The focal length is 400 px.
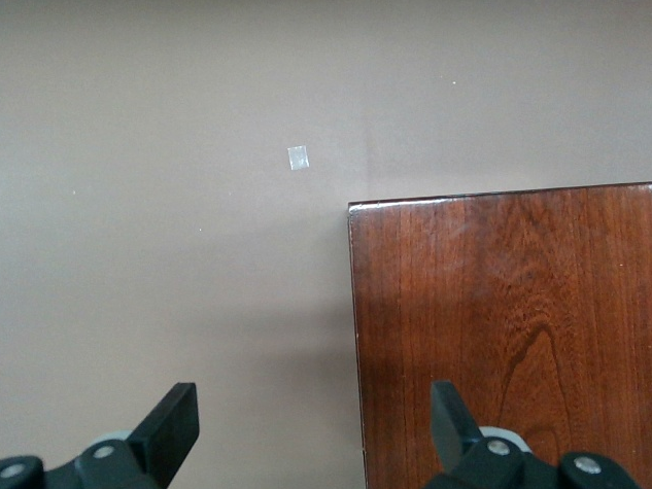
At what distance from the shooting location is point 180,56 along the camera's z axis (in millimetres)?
535

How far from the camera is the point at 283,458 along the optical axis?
1.836 feet

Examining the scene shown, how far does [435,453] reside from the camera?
1.119ft

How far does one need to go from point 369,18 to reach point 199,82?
0.24 meters

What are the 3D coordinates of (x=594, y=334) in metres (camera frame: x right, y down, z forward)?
(0.226, 0.075, 0.329)

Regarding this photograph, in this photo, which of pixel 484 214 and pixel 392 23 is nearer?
pixel 484 214

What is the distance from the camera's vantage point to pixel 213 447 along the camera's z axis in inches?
22.12

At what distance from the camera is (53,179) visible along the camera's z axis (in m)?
0.55

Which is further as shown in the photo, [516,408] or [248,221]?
[248,221]

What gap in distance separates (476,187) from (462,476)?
1.600 ft

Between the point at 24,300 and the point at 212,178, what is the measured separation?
0.32 metres

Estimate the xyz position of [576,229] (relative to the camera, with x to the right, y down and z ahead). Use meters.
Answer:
(0.206, -0.013, 0.325)

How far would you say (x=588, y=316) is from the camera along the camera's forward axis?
0.33m

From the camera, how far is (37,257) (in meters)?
0.56

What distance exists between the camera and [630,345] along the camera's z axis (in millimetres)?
329

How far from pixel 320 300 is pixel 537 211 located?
303 millimetres

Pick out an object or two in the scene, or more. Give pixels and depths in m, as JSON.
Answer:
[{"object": "box", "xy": [512, 327], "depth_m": 0.331}]

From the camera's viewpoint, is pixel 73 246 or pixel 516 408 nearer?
pixel 516 408
